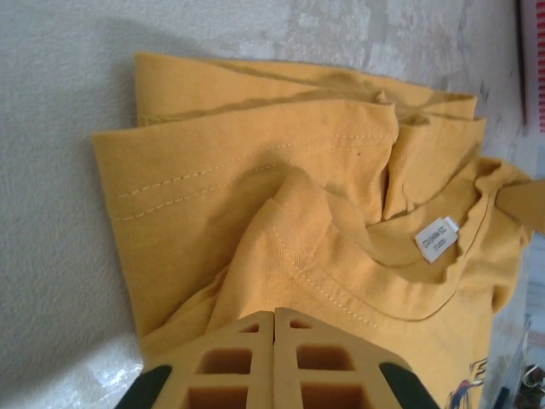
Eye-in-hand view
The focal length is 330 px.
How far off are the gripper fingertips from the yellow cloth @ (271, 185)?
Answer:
about 1.8 in
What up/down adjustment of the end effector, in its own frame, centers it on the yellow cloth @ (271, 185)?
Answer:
up: 1.0 in
